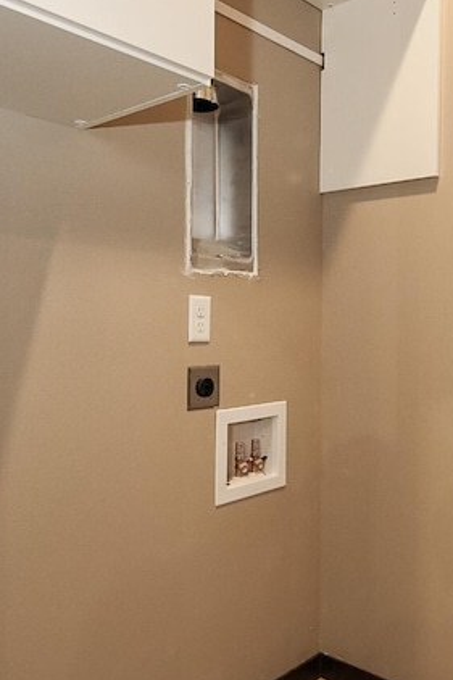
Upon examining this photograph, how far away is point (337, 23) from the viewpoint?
7.42ft

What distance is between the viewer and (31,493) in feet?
5.15

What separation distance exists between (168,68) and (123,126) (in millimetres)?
496

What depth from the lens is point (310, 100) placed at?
2.28m

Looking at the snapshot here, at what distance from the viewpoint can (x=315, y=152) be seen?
2.30 m

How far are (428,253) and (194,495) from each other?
1.00m

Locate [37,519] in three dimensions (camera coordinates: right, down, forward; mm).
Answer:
(-416, 400, 1585)

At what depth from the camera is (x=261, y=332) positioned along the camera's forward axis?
213 cm

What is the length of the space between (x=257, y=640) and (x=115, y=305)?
3.82 ft

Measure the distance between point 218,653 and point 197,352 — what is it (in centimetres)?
88

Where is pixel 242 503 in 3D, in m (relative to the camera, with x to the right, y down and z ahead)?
(0.06, 0.49, 2.09)

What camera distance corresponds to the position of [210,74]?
4.27ft

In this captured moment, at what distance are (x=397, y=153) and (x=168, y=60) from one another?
1081mm

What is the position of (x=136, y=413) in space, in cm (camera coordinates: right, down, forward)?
(-22, 18, 178)

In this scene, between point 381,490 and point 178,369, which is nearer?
point 178,369

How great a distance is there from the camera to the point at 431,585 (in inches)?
82.5

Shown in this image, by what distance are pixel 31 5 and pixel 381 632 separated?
6.66ft

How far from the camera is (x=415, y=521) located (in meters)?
2.13

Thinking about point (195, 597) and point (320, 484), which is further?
point (320, 484)

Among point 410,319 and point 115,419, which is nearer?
point 115,419

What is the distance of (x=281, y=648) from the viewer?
7.36ft
